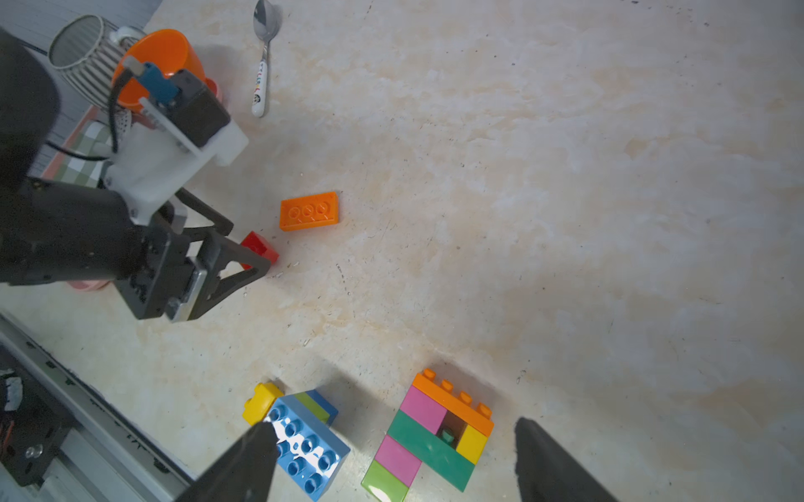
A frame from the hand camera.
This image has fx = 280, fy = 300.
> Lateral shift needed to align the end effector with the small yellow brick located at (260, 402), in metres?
0.123 m to the left.
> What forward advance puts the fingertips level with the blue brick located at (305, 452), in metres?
Approx. 0.055 m.
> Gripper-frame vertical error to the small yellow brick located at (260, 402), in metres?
0.126 m down.
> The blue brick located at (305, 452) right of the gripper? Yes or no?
No.
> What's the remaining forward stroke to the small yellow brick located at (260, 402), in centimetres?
Approx. 11.1 cm.
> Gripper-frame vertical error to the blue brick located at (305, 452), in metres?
0.102 m down.
